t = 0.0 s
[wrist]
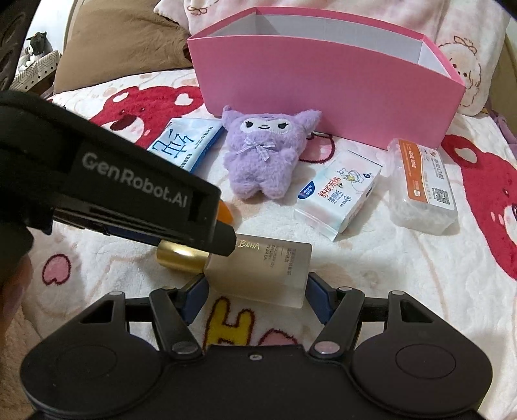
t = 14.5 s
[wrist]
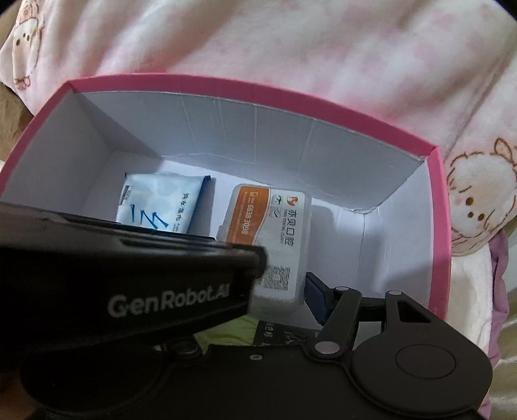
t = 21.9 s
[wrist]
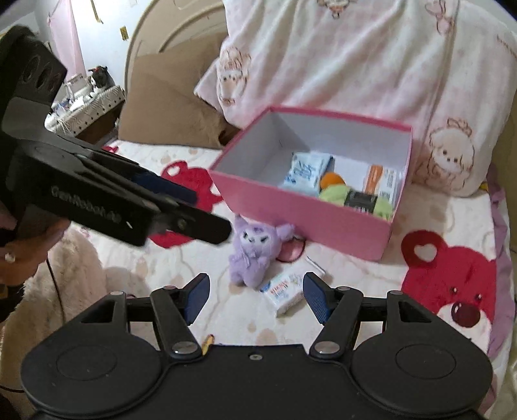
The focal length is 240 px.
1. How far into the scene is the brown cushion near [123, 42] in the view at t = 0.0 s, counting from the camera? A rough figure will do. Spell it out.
Three hundred seventy-eight millimetres.
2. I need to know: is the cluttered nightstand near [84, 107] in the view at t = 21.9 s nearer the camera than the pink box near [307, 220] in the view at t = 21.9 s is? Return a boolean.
False
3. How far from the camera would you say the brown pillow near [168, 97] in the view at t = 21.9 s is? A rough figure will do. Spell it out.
Six hundred seventeen millimetres.
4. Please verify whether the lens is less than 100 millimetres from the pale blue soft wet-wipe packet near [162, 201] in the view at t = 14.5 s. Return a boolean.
False
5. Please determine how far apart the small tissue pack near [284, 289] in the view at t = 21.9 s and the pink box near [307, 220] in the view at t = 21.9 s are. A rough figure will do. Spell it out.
One hundred millimetres.
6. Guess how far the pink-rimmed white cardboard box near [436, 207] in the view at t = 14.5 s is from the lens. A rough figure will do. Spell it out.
One hundred four millimetres.
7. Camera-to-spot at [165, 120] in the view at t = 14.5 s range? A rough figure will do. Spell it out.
One hundred seventy-five millimetres.
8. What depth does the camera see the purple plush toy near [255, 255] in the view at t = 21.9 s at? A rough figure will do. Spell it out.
Three hundred forty-four millimetres.
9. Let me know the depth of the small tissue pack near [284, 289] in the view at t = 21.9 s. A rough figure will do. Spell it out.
Three hundred six millimetres.
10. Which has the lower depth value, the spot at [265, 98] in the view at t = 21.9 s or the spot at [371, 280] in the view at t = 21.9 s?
The spot at [371, 280] in the view at t = 21.9 s.
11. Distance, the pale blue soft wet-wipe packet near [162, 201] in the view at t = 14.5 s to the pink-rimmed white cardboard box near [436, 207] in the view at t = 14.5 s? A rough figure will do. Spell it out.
Two hundred millimetres.
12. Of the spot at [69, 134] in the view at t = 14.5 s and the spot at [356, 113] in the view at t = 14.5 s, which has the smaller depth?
The spot at [356, 113] in the view at t = 14.5 s.
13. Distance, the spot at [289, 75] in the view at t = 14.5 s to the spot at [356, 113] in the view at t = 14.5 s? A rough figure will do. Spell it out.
Fifty-eight millimetres.
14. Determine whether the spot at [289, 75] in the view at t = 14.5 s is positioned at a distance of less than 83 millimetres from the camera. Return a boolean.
False
